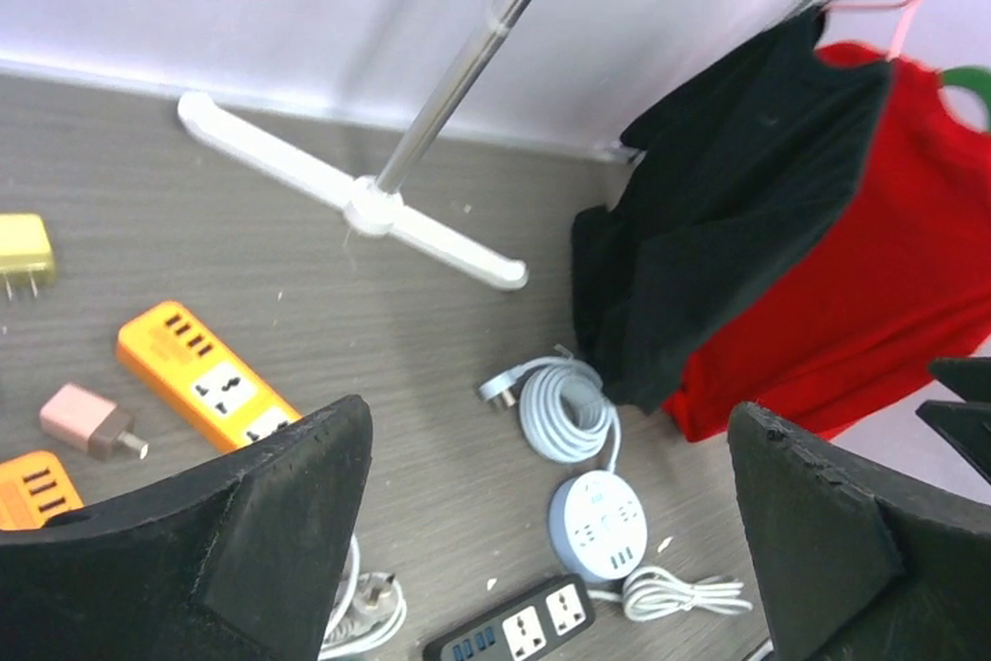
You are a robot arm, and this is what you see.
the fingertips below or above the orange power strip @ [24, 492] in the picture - above
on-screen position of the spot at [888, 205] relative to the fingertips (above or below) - above
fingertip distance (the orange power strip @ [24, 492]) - 37.9 cm
